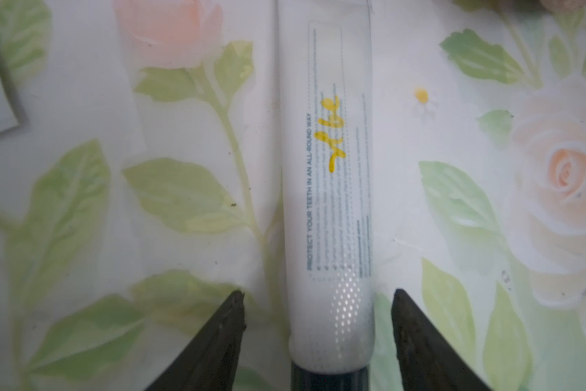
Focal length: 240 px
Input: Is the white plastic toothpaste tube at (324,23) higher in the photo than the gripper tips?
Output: Yes.
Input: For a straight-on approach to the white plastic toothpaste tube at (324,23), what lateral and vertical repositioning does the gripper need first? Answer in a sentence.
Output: In its own frame, the gripper should go toward the white plastic toothpaste tube by 0.1 centimeters right and 9.5 centimeters up.
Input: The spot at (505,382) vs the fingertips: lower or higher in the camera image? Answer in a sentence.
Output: The spot at (505,382) is lower in the camera image.
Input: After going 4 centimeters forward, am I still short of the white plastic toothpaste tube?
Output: Yes.
